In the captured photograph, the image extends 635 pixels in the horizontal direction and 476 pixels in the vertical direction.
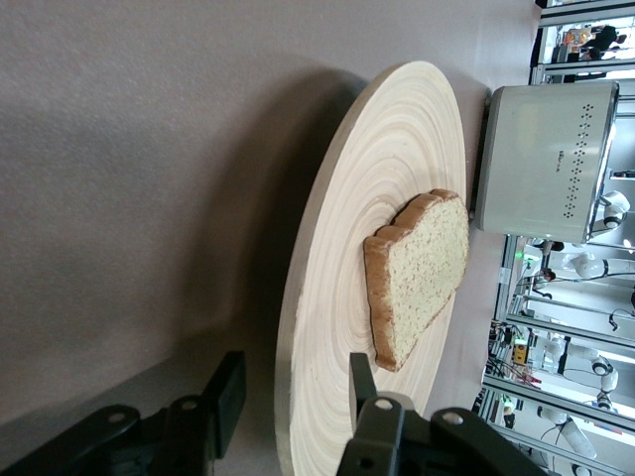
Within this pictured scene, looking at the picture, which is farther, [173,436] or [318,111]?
[318,111]

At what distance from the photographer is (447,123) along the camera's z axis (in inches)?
11.90

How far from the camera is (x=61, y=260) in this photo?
11.2 cm

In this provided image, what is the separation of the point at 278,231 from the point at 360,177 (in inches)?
2.48

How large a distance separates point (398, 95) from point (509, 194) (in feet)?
1.60

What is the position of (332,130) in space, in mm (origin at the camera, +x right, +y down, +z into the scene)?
(7, -68, 232)

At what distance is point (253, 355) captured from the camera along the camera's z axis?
197 millimetres

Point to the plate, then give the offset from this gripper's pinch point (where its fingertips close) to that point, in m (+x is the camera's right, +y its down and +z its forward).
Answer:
[397,130], offset (0.060, -0.135, 0.084)

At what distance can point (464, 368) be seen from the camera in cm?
91.7

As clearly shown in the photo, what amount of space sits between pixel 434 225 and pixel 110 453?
26.9cm

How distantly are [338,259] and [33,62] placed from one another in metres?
0.17

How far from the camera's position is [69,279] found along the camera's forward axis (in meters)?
0.12

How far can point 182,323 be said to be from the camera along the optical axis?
155 millimetres

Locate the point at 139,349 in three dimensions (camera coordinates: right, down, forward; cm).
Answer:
(-6.6, 3.9, 13.9)

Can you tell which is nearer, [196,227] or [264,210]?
[196,227]

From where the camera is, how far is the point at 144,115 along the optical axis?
12.7 centimetres

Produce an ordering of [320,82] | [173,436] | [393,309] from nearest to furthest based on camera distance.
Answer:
[173,436]
[320,82]
[393,309]

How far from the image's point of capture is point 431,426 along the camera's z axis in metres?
0.11
